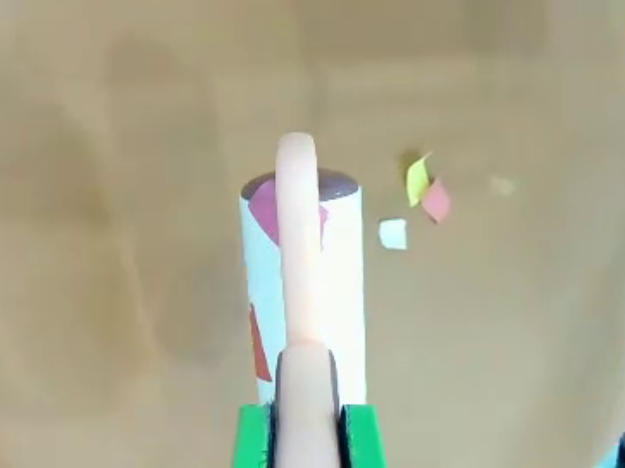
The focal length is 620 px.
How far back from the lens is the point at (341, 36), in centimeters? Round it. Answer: 33 cm
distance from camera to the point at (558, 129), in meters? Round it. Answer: 0.52 m
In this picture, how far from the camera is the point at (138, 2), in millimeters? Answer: 253 mm
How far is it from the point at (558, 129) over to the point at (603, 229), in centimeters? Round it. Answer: 15 cm
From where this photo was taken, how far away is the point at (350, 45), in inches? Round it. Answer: 13 in
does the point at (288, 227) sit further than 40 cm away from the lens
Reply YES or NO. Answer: NO
